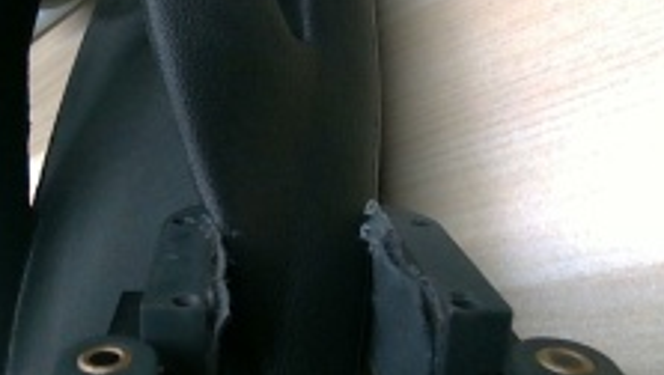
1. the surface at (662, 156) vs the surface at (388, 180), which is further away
the surface at (388, 180)
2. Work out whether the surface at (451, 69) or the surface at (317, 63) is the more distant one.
the surface at (451, 69)
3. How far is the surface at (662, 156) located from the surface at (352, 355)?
0.069 m
